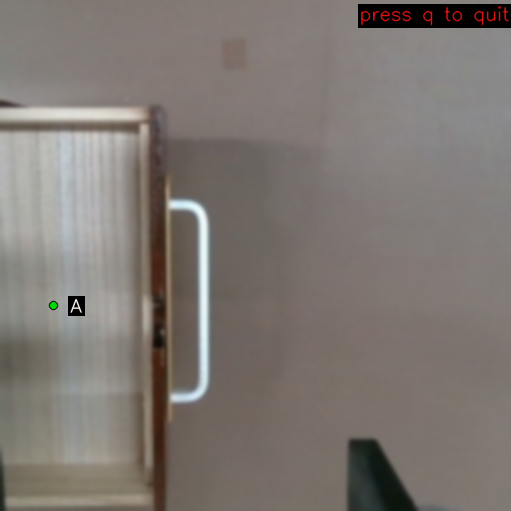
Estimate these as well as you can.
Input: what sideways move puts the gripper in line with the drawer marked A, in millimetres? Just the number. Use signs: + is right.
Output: -118
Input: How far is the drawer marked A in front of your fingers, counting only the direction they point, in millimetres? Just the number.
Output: 313
